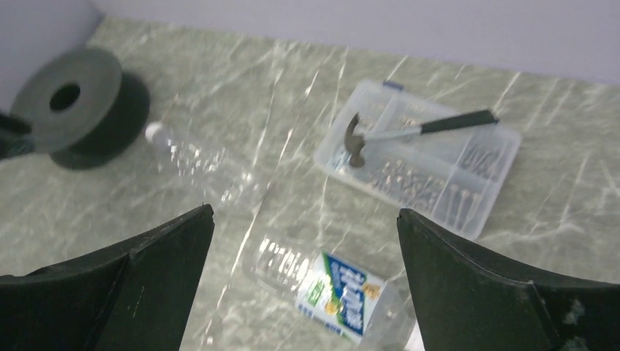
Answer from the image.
Q: Suppose the arm on whichever side of the frame is closer handles the bottle at column 212, row 171. Is that the right-side arm?
A: no
Q: If this photo were cropped to just its left half, would most of the bottle at column 212, row 171 survive the crop?
A: yes
